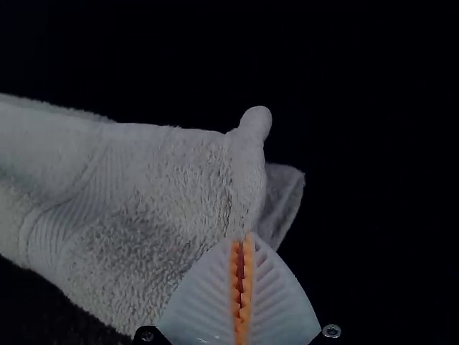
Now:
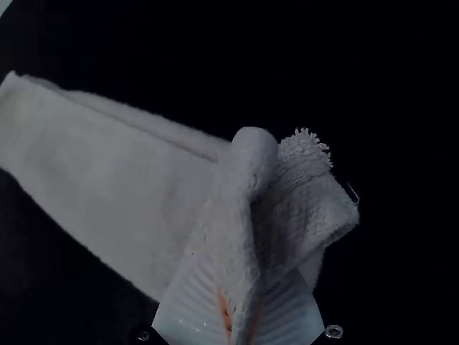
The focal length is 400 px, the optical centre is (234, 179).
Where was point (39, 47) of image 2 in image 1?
out of view
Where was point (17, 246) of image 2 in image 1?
out of view
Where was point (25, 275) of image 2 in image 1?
out of view
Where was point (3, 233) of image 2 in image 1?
out of view
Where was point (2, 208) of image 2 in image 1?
out of view
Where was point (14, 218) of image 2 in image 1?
out of view
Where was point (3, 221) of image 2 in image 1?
out of view
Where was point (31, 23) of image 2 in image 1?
out of view
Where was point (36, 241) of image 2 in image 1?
out of view
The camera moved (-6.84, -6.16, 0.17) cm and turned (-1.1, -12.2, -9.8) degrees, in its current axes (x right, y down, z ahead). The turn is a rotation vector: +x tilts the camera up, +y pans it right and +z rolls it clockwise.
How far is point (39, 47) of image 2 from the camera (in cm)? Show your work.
Match in image 1: out of view, so can't triangulate
Depth ~ 39.1 cm
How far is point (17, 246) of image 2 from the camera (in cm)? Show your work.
Match in image 1: out of view, so can't triangulate
Depth ~ 29.2 cm
